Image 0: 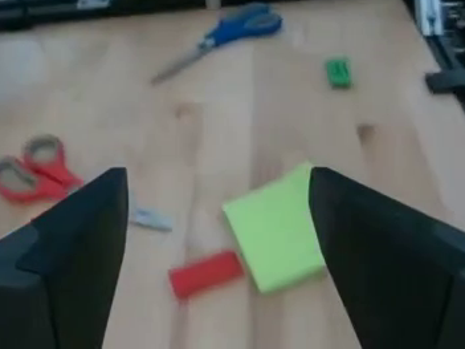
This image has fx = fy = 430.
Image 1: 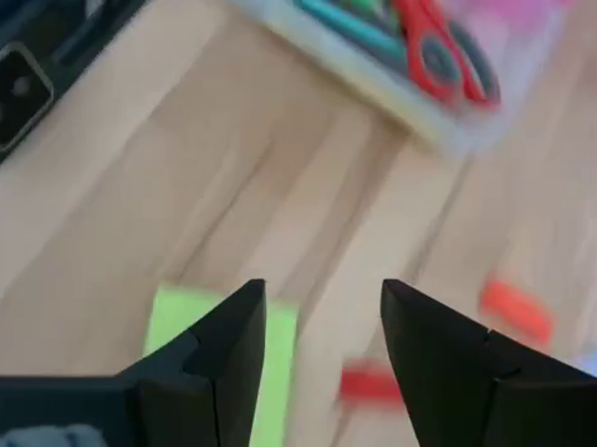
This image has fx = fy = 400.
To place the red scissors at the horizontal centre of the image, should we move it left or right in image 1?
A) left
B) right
A
